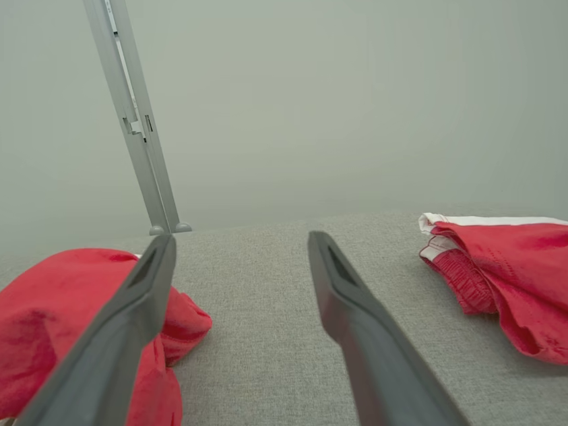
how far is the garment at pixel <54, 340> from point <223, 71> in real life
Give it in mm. 607 mm
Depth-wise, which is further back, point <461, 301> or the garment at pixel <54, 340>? point <461, 301>
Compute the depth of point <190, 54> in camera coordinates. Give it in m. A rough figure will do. 0.64 m
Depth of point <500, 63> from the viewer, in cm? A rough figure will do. 68 cm
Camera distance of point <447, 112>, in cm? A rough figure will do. 71 cm
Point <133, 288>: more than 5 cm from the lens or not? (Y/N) Y
